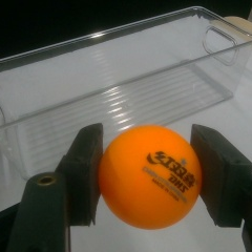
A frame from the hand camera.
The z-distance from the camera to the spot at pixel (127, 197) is 6.7 centimeters.
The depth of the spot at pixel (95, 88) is 29.2 centimeters.
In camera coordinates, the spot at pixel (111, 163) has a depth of 7.1 centimeters.
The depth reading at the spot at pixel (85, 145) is 7.0 centimeters.
